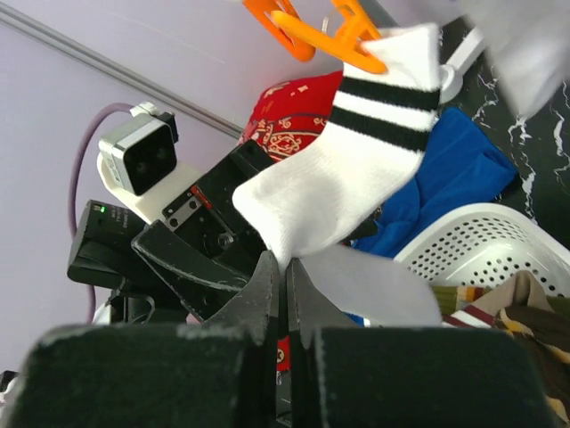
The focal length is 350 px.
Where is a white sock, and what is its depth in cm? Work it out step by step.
Location: (312, 198)
Endpoints: (269, 247), (438, 51)
Apparent size = √((438 - 269)² + (247 - 51)²) = 259 px
True size ≈ 11.1 cm
Distance = focal length × true size / apparent size = 350 × 11.1 / 259 = 15.0 cm
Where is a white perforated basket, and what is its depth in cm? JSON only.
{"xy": [479, 242], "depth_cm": 44.8}
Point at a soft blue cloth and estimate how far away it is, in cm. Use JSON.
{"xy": [464, 169], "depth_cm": 50.6}
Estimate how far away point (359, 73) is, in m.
0.17
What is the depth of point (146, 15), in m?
0.71
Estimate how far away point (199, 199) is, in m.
0.24
